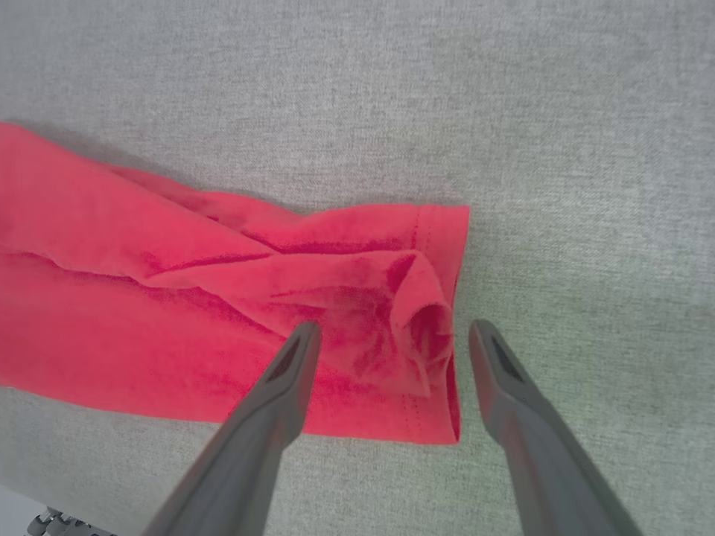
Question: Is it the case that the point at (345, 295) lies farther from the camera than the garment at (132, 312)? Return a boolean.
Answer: false

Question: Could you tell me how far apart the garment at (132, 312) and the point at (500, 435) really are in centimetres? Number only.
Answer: 17

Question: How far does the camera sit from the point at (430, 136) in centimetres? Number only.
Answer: 15

